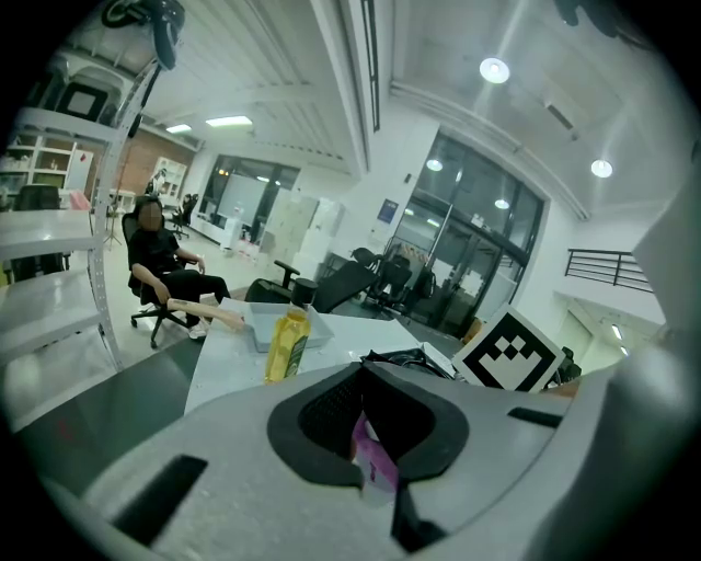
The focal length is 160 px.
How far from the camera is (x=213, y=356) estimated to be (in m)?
0.23

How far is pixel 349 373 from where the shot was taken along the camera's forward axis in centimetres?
9.0

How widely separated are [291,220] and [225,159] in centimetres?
372.5

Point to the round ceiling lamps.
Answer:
[494,71]

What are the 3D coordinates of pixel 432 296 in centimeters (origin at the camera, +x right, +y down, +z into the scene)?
(168.0, 34.2, 354.0)

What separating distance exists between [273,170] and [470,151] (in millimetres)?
4948

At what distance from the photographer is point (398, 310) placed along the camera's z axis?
11.471 feet

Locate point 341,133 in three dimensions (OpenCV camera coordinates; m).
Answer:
(-0.212, -1.926, 1.722)

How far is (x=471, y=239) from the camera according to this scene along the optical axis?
3281 millimetres

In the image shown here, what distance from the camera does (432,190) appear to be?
10.505 ft

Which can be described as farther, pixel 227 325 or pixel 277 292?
pixel 277 292

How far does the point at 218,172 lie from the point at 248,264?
344.5 cm

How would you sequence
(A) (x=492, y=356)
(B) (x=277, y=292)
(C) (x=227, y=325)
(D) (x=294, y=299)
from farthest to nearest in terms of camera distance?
(B) (x=277, y=292), (C) (x=227, y=325), (D) (x=294, y=299), (A) (x=492, y=356)

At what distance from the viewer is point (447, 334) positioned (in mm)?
3587

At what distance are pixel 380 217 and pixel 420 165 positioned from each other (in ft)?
4.77

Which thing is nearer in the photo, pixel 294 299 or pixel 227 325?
pixel 294 299

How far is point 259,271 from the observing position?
10.161ft

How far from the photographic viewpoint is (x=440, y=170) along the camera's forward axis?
312.1 centimetres
